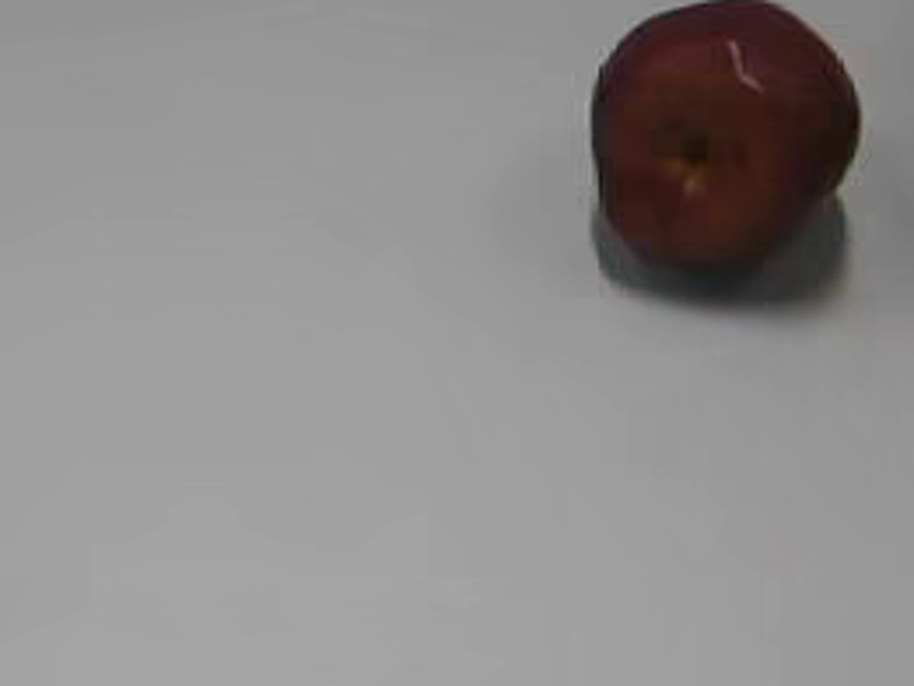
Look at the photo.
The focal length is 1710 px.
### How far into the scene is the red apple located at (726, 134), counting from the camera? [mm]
458

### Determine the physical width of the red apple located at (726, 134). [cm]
7.2

